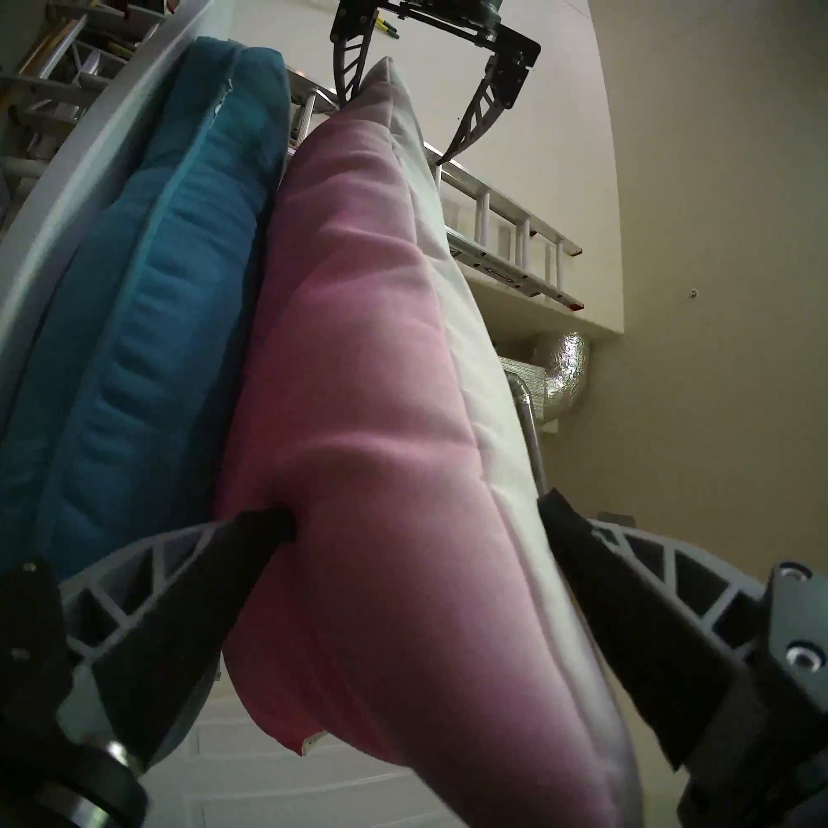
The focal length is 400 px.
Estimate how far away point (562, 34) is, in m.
2.62
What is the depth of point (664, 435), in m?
2.20
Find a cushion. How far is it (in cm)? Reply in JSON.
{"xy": [126, 398], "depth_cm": 13.5}
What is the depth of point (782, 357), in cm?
165.8
